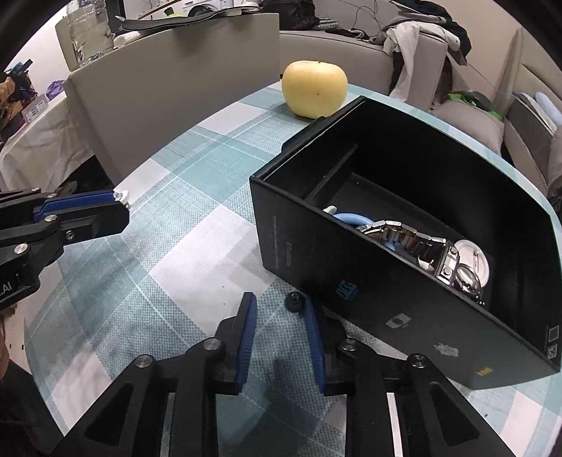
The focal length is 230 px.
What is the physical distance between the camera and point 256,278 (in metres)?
0.14

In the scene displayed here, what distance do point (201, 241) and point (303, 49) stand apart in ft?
4.47

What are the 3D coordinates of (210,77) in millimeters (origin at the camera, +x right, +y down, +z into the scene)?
(-103, -223, 275)

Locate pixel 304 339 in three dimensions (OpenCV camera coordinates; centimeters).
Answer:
(1.3, 5.9, 11.3)

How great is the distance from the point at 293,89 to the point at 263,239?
0.605 ft

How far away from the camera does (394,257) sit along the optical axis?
0.06 metres

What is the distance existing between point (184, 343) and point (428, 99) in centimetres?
131.6

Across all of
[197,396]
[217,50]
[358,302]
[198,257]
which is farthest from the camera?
[217,50]

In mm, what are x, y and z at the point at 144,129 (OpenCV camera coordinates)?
(-178, -133, 245)

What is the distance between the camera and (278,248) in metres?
0.11

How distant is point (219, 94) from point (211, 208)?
0.792 feet

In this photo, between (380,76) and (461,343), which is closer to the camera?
(461,343)

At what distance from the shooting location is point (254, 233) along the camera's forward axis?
154 mm

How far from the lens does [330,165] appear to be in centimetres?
13.9

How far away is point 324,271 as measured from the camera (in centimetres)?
9.4

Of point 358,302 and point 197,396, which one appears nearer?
point 197,396

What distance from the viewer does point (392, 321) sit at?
0.288ft

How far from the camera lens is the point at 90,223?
0.277 feet

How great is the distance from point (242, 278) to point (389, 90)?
122.9cm

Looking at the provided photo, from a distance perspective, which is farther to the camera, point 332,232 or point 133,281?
point 133,281

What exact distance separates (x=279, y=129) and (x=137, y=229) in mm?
173

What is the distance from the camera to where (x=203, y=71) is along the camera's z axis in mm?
259

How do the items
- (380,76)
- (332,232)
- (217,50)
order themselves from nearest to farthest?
(332,232) < (217,50) < (380,76)
